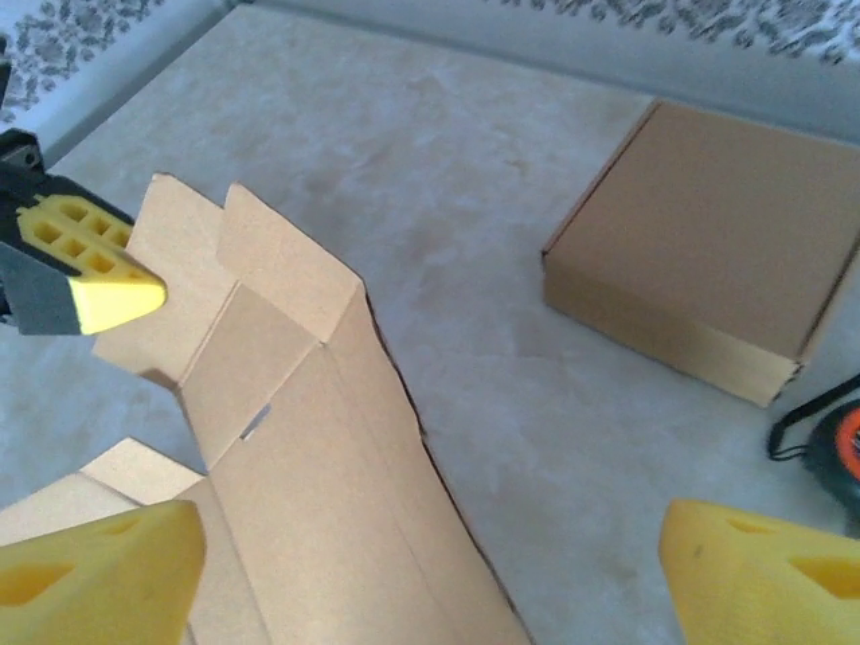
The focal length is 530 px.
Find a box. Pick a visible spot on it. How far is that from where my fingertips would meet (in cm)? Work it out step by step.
Where the fingertips would meet: pixel (433, 527), depth ≈ 9.3 cm
Box: pixel (706, 251), depth ≈ 30.1 cm
Ahead = object depth - fingertip depth = 30.1 - 9.3 = 20.8 cm
Right of the fingertips ≈ 15.7 cm
Down from the fingertips ≈ -7.9 cm
Straight-line distance = √(ahead² + right² + down²) = √(20.8² + 15.7² + (-7.9)²) = 27.2 cm
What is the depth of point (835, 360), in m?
0.305
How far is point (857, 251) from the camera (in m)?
0.280
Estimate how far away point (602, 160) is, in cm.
42.1
